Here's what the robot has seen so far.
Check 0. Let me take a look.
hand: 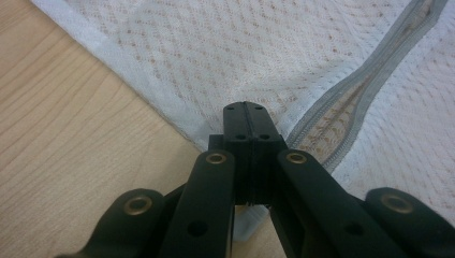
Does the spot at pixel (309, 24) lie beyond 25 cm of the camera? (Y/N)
N.
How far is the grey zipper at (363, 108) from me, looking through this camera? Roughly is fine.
The estimated depth of the grey zipper at (363, 108) from the camera is 12 cm.
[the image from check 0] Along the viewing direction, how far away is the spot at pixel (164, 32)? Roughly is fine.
The spot at pixel (164, 32) is at a depth of 13 cm.
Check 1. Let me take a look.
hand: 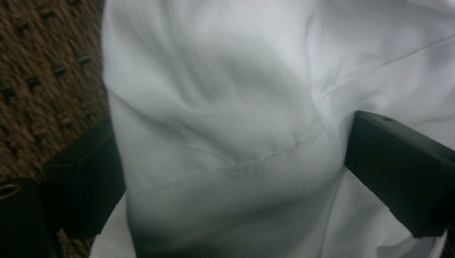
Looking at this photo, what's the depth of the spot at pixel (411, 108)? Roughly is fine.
The distance from the camera to the spot at pixel (411, 108) comes out to 10 cm.
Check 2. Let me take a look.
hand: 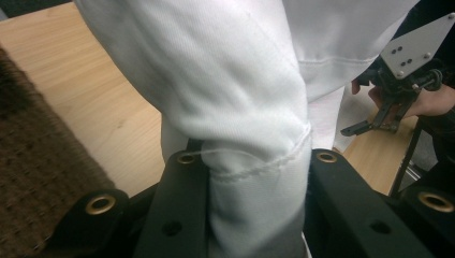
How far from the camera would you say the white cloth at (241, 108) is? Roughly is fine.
The distance from the camera to the white cloth at (241, 108) is 7 cm.
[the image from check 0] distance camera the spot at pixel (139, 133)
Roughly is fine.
The range from the camera to the spot at pixel (139, 133) is 11 cm.
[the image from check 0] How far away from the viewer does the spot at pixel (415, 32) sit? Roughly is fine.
Relative to the camera, the spot at pixel (415, 32) sits at a depth of 14 cm.
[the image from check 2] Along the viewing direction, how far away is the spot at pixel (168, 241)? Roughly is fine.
The camera sees the spot at pixel (168, 241) at a depth of 5 cm.
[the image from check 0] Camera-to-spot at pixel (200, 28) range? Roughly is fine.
Judging by eye, the spot at pixel (200, 28) is 13 cm from the camera.
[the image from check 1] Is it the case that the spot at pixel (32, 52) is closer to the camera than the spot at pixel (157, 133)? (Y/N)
N.
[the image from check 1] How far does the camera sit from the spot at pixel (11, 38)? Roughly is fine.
Looking through the camera, the spot at pixel (11, 38) is about 11 cm away.
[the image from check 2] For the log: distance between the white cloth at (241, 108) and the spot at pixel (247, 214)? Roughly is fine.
The direct distance between the white cloth at (241, 108) and the spot at pixel (247, 214) works out to 3 cm.
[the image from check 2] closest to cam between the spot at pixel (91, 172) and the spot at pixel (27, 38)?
Comparing the spot at pixel (91, 172) and the spot at pixel (27, 38), the smaller distance from the camera belongs to the spot at pixel (91, 172).
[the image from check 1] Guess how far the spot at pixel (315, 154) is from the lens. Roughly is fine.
Along the camera's viewing axis, the spot at pixel (315, 154) is 9 cm out.
